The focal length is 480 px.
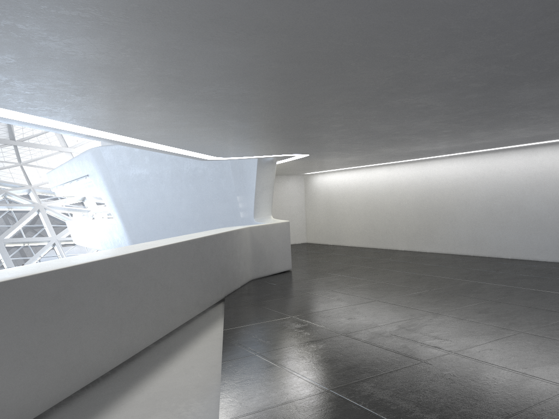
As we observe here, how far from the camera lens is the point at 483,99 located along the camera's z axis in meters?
8.16

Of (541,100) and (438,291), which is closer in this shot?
(541,100)

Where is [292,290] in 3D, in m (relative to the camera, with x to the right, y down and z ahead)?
(0.34, 2.17, 12.99)

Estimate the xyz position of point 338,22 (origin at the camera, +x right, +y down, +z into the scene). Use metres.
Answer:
(0.51, -1.61, 4.18)

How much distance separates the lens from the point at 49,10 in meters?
3.52

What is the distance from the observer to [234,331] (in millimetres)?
9092

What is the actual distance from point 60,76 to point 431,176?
1700cm

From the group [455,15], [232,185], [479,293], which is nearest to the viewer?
[455,15]

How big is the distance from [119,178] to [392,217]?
1372 centimetres

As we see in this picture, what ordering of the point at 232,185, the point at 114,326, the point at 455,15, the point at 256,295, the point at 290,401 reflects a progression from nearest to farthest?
the point at 455,15
the point at 290,401
the point at 114,326
the point at 256,295
the point at 232,185

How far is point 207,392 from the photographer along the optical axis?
644 cm

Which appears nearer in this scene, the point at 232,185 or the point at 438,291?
the point at 438,291

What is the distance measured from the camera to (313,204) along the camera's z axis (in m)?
26.8

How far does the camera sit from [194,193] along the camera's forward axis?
22.1 m

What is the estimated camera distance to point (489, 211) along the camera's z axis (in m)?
17.7

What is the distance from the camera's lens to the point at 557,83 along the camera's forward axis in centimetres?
724

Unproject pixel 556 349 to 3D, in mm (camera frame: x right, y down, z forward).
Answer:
(4121, 2083, 7202)

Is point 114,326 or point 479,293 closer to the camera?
point 114,326

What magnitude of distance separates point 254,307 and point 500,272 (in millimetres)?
7808

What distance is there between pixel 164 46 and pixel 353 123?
19.5 feet

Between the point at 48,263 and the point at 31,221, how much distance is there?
4701cm

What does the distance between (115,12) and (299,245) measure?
904 inches

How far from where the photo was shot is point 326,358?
728 cm
